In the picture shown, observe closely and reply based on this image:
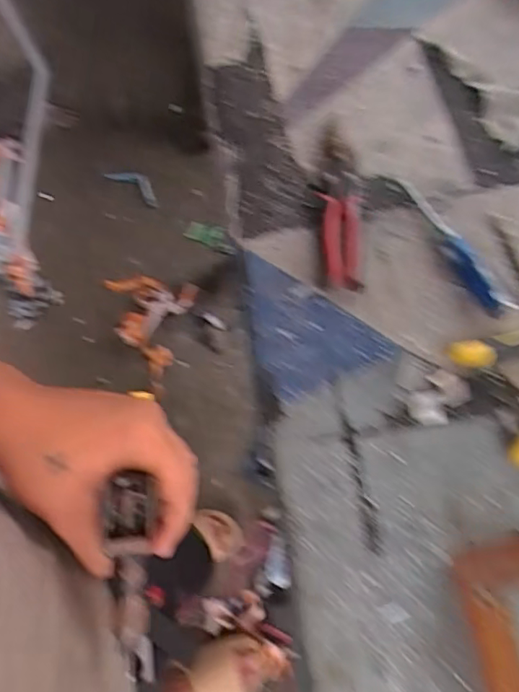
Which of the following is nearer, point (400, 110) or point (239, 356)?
point (400, 110)

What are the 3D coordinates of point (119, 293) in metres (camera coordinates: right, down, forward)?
(-0.380, -0.143, 1.481)

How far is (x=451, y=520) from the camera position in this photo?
1.492 feet

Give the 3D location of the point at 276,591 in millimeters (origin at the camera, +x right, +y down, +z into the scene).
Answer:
(37, 525, 1166)

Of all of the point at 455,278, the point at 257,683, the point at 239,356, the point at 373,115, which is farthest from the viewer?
the point at 239,356

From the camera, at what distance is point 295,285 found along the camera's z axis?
0.56 meters

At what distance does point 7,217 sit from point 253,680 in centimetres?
137.3

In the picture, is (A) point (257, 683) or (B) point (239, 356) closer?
(A) point (257, 683)

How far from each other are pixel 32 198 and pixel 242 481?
1066mm

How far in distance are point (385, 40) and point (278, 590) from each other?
3.397ft

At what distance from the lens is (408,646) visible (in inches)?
16.35

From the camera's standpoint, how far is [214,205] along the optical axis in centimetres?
159.5

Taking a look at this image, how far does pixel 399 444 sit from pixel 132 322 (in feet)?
3.51

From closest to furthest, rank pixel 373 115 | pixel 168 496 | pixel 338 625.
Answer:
1. pixel 168 496
2. pixel 338 625
3. pixel 373 115

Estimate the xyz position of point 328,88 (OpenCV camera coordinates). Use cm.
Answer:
(8.7, -32.7, 69.5)

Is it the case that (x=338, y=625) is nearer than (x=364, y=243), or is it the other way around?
(x=338, y=625)

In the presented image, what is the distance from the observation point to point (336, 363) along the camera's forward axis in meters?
0.52

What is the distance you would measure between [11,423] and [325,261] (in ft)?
1.18

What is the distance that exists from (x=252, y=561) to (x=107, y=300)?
769mm

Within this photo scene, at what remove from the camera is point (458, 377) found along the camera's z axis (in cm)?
50.8

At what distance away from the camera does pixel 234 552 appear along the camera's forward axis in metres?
1.21

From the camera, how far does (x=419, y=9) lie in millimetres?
825

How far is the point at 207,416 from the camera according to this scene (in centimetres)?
134.7
